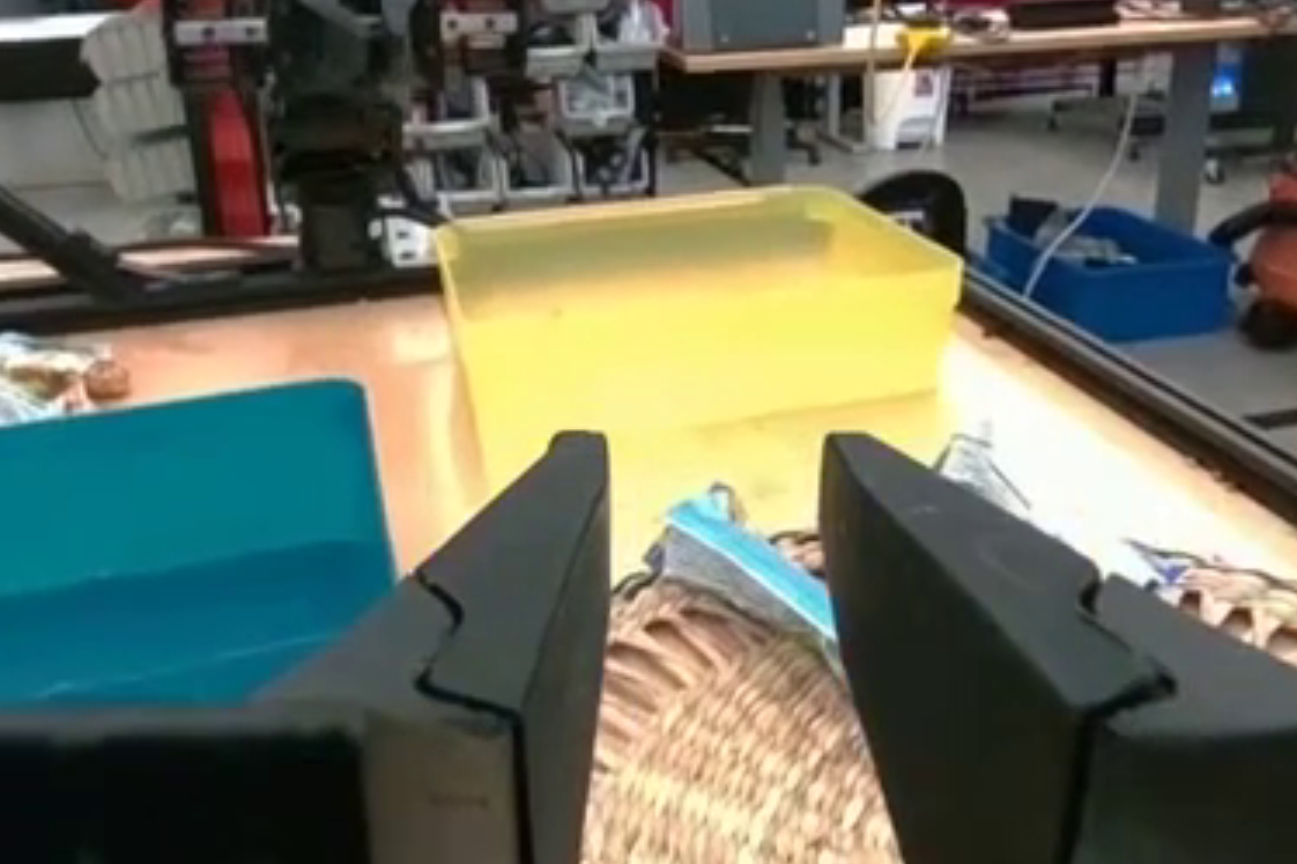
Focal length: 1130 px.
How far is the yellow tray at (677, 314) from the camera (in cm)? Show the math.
Real size ≈ 25.2 cm
Edge pixels: (458, 357), (946, 253)
Size in pixels = √((946 − 458)² + (357 − 253)²) = 499 px
Distance = focal length × real size ÷ size in pixels = 1130 × 25.2 ÷ 499 = 57.1 cm
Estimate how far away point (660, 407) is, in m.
0.539
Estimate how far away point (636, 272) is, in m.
0.726
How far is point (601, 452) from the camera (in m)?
0.101
